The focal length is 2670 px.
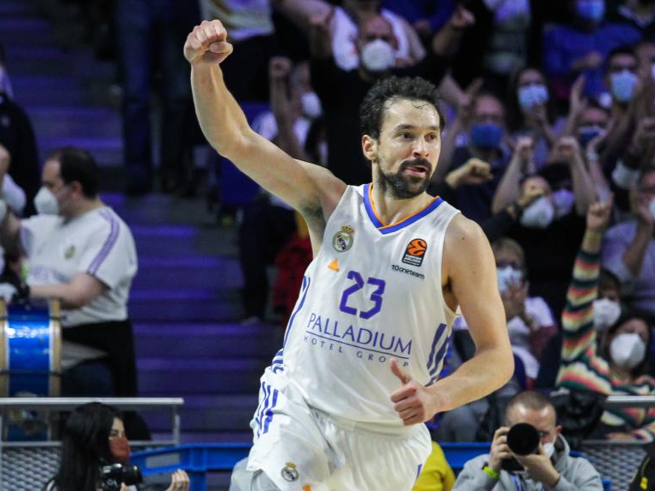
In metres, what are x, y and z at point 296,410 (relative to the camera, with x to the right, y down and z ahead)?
(-0.10, 0.55, 8.93)

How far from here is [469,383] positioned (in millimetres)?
8556

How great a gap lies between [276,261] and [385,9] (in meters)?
4.25

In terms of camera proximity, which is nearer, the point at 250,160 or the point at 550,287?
the point at 250,160

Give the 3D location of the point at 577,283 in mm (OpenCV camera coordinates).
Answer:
(1406, 213, 15009)

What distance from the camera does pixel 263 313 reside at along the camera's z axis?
740 inches

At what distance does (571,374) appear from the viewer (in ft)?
48.3

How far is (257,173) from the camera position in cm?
925

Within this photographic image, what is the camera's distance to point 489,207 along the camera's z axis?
1815 cm

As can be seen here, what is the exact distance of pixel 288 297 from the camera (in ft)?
56.6

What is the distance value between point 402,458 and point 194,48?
1563 millimetres

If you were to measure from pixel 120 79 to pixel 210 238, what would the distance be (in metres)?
1.78

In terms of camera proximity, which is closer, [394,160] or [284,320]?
[394,160]

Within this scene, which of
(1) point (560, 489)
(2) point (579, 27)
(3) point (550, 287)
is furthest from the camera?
(2) point (579, 27)

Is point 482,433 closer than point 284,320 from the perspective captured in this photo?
Yes

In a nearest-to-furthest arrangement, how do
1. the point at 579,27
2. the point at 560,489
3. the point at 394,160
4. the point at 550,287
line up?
the point at 394,160, the point at 560,489, the point at 550,287, the point at 579,27

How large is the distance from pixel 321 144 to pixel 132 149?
6.69 ft

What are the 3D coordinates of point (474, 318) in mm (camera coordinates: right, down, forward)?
(491, 244, 8922)

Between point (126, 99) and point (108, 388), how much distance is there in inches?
232

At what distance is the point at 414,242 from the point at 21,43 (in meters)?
15.6

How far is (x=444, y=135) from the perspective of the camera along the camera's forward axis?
60.6 feet

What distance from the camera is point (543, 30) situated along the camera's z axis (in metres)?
22.9

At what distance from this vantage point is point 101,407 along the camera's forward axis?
41.8 feet
